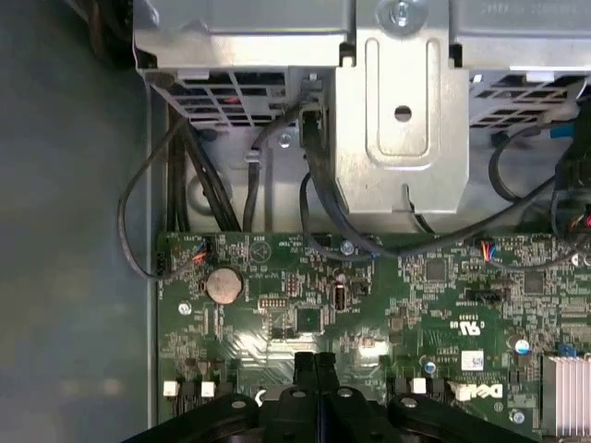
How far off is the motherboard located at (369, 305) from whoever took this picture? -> ~21.3 centimetres
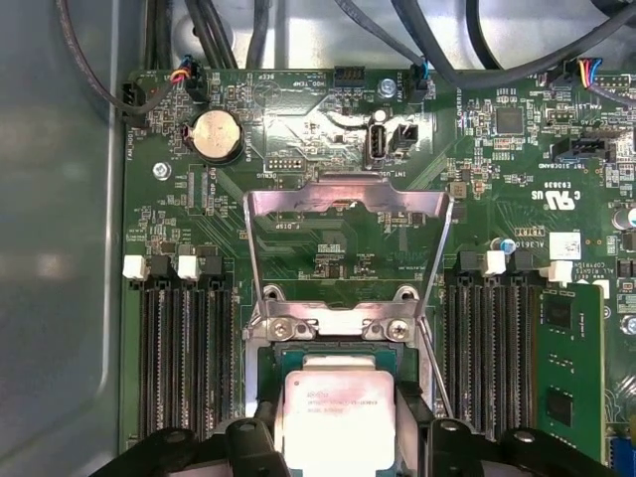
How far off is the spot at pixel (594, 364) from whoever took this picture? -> ~12.9 centimetres
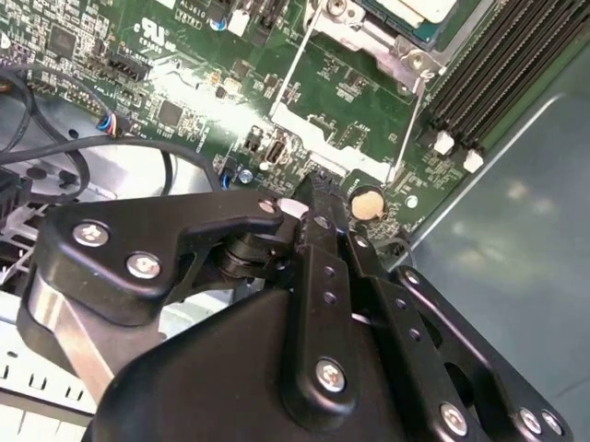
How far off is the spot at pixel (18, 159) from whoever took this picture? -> ~18.6 centimetres
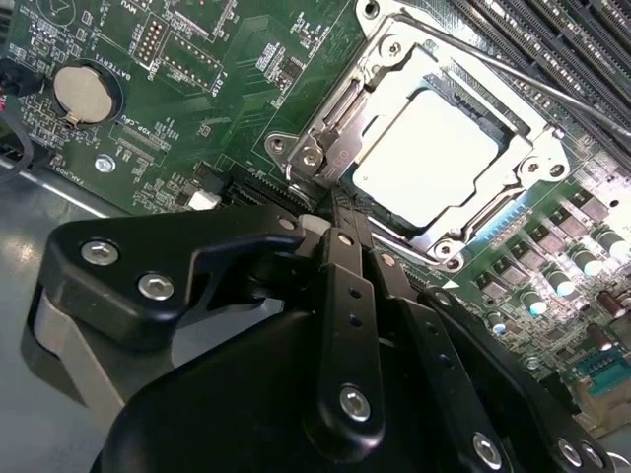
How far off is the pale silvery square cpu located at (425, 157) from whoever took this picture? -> ~14.2 centimetres
